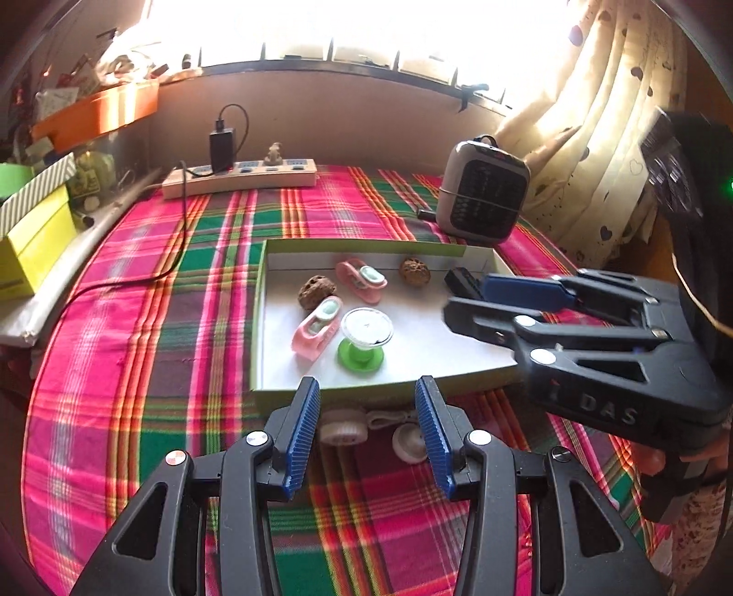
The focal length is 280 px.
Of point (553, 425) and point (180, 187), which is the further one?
point (180, 187)

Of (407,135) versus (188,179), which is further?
(407,135)

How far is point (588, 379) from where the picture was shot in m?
0.060

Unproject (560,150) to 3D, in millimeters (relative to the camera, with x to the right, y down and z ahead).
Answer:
(479, -398, 486)

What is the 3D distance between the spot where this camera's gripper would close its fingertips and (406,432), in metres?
0.049

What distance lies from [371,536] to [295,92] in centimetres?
65.5

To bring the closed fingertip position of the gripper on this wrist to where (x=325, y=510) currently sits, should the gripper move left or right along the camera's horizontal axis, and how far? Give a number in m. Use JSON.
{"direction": "left", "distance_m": 0.023}

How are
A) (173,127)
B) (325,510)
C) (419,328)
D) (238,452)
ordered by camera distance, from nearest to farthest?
(238,452) → (325,510) → (419,328) → (173,127)

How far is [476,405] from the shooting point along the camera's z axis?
0.191 m

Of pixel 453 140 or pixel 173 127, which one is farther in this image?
pixel 453 140

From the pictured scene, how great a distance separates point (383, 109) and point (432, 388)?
589 millimetres

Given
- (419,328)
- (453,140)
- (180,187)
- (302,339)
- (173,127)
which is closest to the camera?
(302,339)

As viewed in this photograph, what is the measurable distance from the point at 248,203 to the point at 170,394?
28.3 cm

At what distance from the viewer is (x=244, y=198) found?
0.355 m

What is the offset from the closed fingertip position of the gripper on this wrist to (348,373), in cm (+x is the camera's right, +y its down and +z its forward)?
(-1.2, 0.8, 6.0)

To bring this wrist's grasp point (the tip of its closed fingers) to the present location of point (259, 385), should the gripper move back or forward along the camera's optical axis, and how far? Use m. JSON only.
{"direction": "forward", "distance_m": 0.023}

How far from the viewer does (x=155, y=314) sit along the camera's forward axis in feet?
0.639

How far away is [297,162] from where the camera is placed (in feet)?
1.364

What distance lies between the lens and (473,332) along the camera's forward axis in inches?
5.06

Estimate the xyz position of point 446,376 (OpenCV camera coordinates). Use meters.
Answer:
(0.047, 0.038, 0.160)

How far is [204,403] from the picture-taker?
0.157 meters

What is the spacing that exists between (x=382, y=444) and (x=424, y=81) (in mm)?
647

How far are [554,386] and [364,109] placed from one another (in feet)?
1.979

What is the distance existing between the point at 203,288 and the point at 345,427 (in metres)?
0.180

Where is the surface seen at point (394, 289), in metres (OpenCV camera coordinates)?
(0.026, -0.021, 0.261)

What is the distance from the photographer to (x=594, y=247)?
2.282ft

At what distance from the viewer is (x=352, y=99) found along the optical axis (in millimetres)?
456
